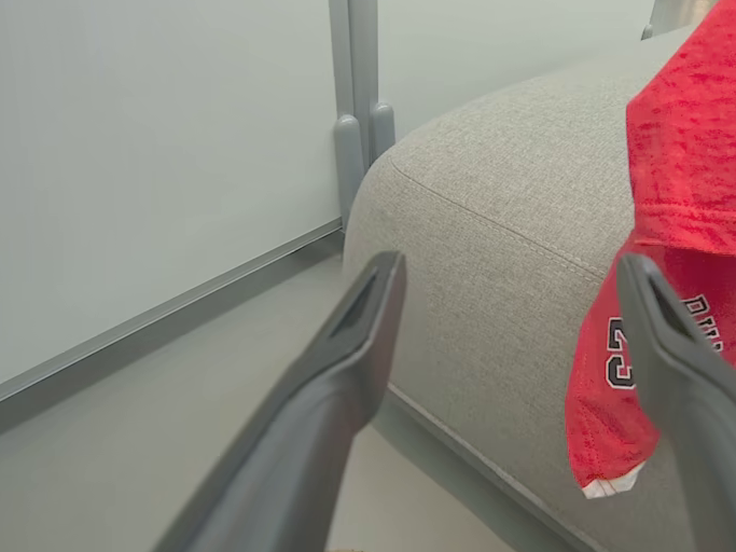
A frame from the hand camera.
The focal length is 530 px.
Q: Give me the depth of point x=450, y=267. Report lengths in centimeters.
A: 39.6
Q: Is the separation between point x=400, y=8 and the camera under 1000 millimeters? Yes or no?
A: yes
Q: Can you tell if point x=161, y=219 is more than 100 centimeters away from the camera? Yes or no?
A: no
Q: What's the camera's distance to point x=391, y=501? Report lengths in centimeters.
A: 55.9
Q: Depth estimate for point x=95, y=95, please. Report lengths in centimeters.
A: 53.8
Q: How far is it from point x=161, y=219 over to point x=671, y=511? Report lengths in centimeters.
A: 57.6
